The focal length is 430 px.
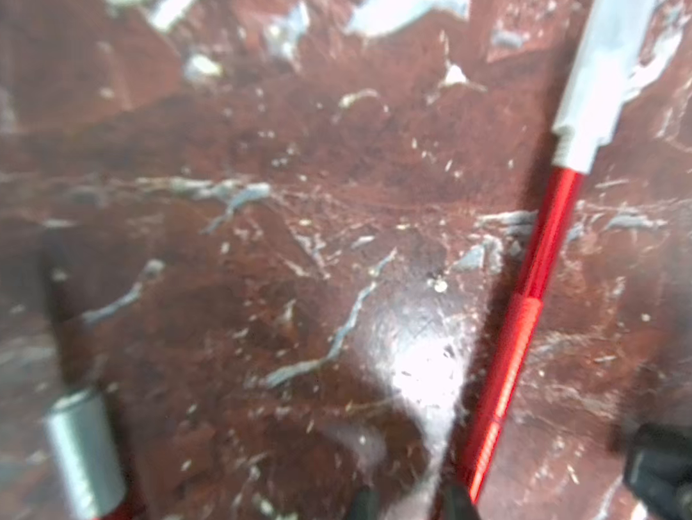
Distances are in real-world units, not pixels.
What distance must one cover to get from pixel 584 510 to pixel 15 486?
0.134 m

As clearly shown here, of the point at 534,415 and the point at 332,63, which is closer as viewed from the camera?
the point at 332,63

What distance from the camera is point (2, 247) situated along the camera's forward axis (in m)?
0.080

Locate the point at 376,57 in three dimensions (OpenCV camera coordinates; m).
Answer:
(0.006, -0.037, 0.084)

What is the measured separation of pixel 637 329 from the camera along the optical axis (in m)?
0.107

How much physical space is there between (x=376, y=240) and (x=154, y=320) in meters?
0.044

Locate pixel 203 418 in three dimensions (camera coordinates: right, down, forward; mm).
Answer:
(-28, 29, 91)

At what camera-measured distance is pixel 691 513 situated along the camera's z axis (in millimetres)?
94

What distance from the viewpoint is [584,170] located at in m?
0.088

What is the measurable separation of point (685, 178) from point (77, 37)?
13.6 cm

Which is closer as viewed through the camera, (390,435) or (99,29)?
(99,29)

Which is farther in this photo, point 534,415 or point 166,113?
point 534,415

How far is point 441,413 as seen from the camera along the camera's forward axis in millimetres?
101

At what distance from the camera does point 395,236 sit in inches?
3.59

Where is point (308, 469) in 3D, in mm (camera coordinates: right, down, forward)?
(-7, 43, 97)

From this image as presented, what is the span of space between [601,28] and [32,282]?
119mm

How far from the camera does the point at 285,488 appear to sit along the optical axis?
97mm

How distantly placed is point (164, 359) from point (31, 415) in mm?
23

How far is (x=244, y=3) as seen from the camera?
0.259 ft

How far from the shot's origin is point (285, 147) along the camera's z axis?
8.4 centimetres

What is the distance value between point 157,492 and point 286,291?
0.045 meters
